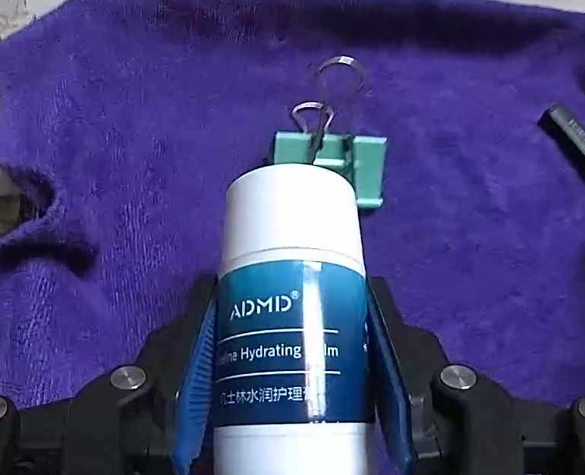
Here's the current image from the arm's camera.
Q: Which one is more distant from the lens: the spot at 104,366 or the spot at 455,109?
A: spot at 455,109
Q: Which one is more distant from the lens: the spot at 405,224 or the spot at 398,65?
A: spot at 398,65
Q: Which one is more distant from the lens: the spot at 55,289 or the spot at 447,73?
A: spot at 447,73
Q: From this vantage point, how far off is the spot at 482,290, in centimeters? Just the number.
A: 16.6
